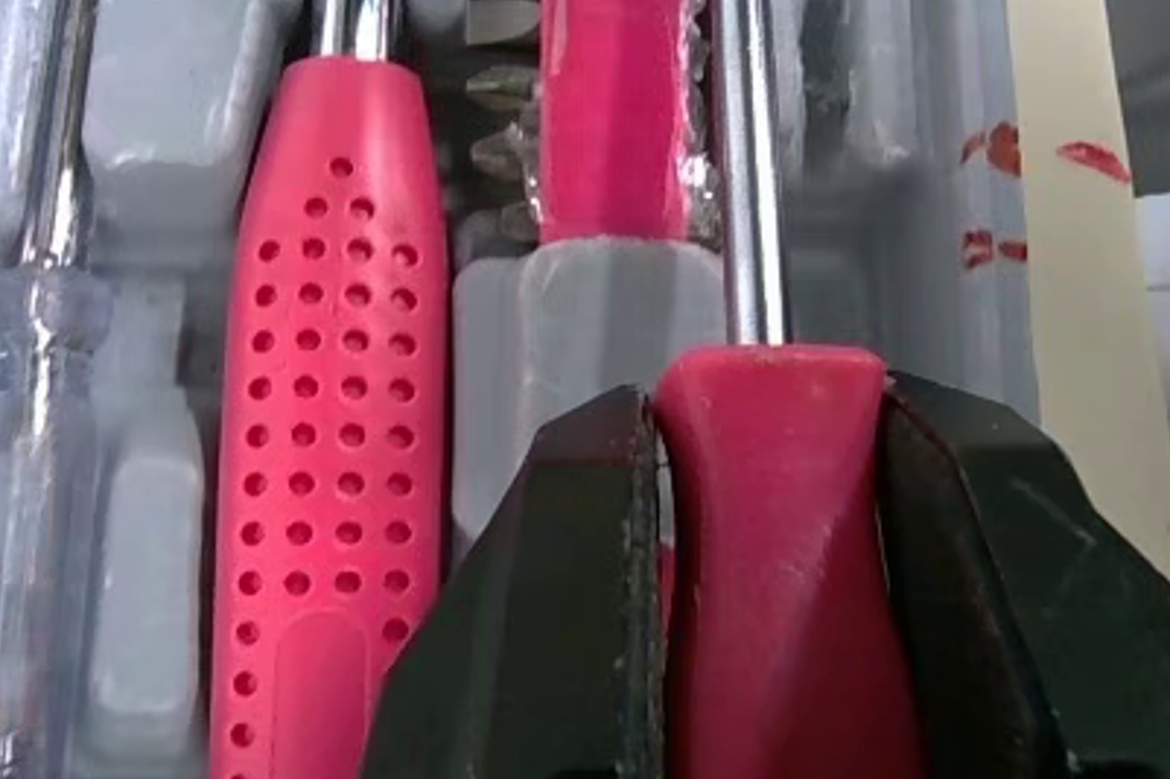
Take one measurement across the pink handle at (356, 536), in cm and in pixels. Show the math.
Actual size ≈ 2.0 cm
Opposite edges: (221, 527), (439, 542)
Size in pixels = sqrt((439 - 221)^2 + (542 - 527)^2) = 219 px
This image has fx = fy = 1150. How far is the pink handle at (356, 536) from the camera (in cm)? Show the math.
Distance from the camera = focal length * actual size / size in pixels = 1150 * 2.0 / 219 = 10.5 cm
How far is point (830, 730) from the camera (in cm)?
7.9
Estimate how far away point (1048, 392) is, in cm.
13.7
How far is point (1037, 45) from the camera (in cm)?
14.9
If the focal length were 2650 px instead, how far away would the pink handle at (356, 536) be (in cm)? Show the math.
Distance from the camera = focal length * actual size / size in pixels = 2650 * 2.0 / 219 = 24.2 cm
